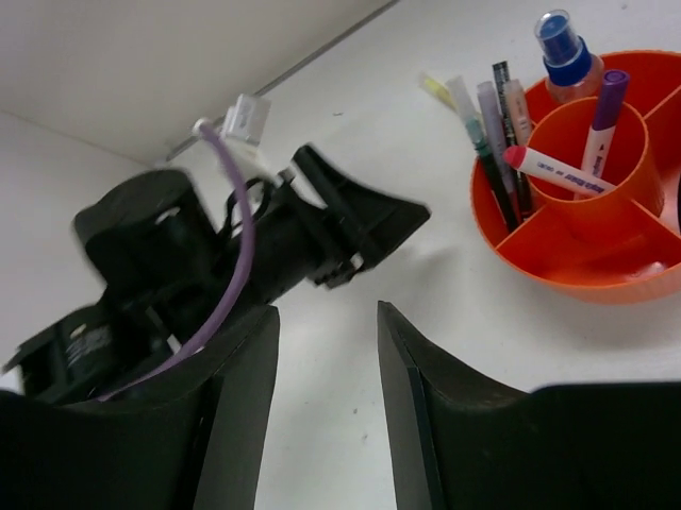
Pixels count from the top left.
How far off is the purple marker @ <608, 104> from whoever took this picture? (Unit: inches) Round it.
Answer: Looks like 9 in.
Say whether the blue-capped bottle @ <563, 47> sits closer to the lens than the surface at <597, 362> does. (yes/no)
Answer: yes
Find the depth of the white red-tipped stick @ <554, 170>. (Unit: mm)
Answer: Somewhere near 239 mm.
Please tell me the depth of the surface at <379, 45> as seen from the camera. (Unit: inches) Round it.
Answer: 21 in or so.
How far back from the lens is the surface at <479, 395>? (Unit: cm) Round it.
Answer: Estimated at 7 cm.
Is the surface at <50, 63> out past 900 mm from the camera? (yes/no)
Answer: no
